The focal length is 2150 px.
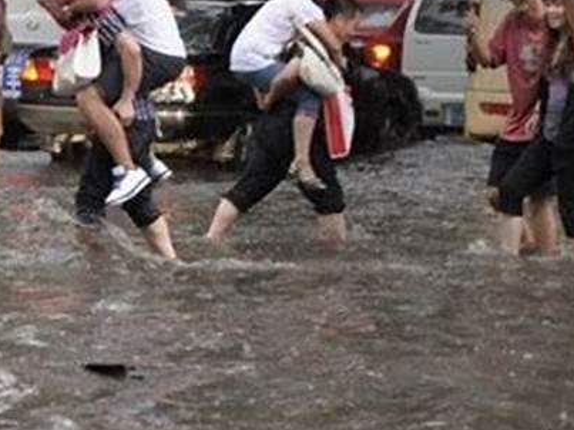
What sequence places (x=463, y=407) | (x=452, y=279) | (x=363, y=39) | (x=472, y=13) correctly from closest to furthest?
(x=463, y=407) → (x=452, y=279) → (x=472, y=13) → (x=363, y=39)

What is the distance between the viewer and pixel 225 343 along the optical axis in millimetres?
8888

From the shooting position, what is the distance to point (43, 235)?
42.4 feet

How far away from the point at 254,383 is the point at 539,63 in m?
3.83

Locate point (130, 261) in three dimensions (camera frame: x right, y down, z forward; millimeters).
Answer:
(-821, 243, 11232)

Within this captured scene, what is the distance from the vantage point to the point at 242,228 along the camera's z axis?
1374cm

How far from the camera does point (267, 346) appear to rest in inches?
347

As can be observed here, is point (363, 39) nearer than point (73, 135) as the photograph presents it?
No

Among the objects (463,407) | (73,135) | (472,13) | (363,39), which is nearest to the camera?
(463,407)

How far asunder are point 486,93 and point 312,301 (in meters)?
8.26

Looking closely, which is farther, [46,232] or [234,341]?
[46,232]

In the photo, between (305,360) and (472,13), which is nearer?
(305,360)

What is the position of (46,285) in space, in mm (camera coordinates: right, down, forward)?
(-1181, 346, 10502)

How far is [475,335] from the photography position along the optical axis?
9231 millimetres

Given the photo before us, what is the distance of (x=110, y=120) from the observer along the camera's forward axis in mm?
10844

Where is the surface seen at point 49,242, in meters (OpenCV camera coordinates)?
(-1.40, 0.16, 12.58)

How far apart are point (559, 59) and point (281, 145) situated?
193 centimetres

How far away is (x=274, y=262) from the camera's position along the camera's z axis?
1164 cm

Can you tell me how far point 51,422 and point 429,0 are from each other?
15437mm

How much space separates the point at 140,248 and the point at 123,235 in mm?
380

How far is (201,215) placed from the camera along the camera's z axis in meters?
14.5

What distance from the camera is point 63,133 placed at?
58.9ft

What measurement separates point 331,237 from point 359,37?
398 inches
